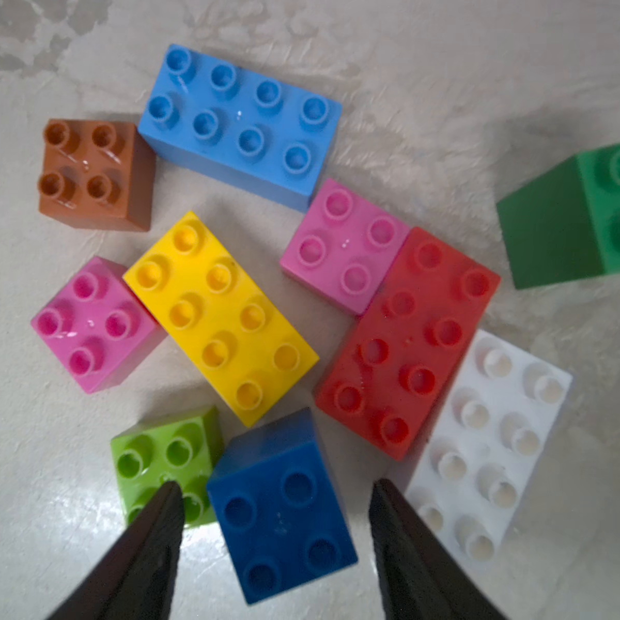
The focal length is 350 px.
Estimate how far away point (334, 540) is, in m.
0.09
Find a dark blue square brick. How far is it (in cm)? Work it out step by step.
Pixel: (279, 510)
Edges: (220, 527), (333, 487)
Size in pixels = √((333 - 220)² + (527 - 487)²) = 120 px
Actual size ≈ 3.1 cm
Distance = focal length × actual size / size in pixels = 350 × 3.1 / 120 = 9.0 cm
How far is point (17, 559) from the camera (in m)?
0.14
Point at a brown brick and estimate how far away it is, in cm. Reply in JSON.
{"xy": [95, 172], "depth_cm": 11.7}
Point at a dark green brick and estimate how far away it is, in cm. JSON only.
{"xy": [612, 210], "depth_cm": 9.1}
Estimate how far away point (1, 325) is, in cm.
14.1
